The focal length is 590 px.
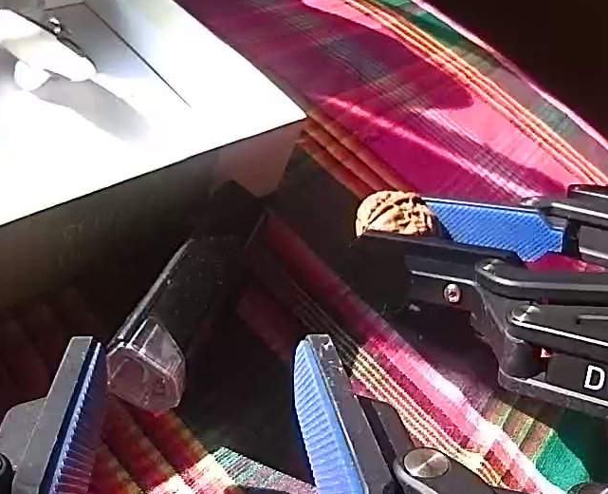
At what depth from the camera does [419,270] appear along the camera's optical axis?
16.5 cm

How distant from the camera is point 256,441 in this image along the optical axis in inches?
5.95

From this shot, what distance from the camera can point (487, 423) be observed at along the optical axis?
0.592 feet

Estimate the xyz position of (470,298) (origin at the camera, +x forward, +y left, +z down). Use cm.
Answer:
(15.4, -4.5, 1.4)

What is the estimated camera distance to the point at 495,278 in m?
0.14

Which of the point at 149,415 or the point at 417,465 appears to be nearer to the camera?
the point at 417,465

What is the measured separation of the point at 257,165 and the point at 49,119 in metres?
0.08

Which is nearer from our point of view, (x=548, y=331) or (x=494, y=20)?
(x=548, y=331)

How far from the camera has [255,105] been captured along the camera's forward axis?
0.655 feet

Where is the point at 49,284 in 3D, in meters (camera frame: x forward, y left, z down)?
(0.153, 0.071, 0.011)

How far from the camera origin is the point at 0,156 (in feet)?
0.58

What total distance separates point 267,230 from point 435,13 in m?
0.27

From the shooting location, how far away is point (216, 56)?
0.678ft

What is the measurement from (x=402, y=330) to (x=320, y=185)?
6.6cm

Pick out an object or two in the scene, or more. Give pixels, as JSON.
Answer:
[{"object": "clear cap", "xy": [147, 372]}]

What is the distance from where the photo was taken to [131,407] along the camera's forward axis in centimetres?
14.5

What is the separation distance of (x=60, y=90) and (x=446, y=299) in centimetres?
16.2

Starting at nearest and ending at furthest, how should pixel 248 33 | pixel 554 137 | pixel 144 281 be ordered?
pixel 144 281, pixel 248 33, pixel 554 137
